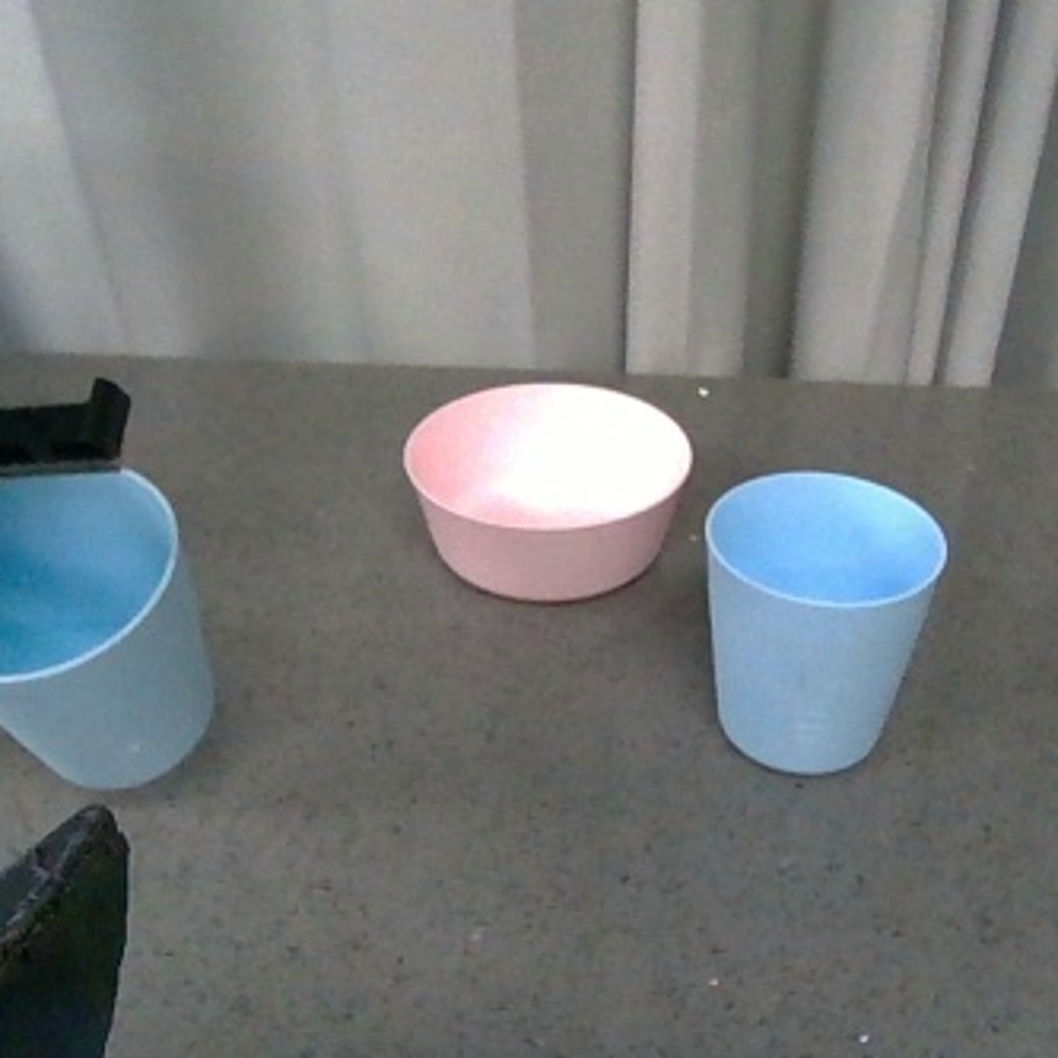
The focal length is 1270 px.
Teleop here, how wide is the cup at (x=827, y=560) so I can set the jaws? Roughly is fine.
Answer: 7 cm or so.
